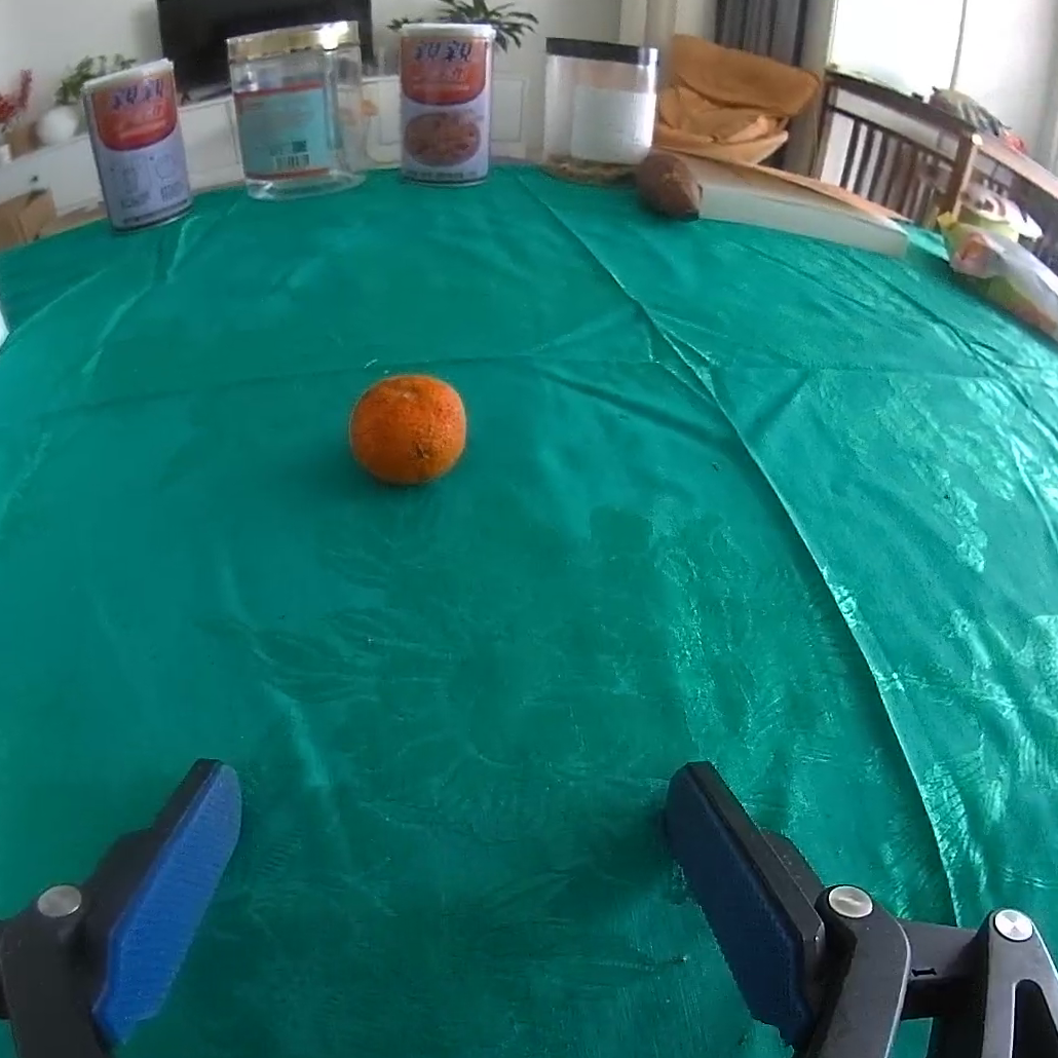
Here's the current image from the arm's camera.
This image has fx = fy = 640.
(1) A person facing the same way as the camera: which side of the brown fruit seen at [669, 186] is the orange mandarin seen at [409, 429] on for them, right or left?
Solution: left
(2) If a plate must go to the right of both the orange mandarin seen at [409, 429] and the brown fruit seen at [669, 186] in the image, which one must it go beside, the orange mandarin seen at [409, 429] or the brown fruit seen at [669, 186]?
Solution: the brown fruit
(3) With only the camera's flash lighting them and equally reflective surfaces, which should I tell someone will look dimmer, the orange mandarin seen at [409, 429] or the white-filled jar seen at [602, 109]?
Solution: the white-filled jar
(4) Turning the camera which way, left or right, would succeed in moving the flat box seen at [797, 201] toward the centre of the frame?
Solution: right
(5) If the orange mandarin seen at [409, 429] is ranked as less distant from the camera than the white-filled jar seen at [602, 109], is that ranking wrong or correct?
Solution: correct
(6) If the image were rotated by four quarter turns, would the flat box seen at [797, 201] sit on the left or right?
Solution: right
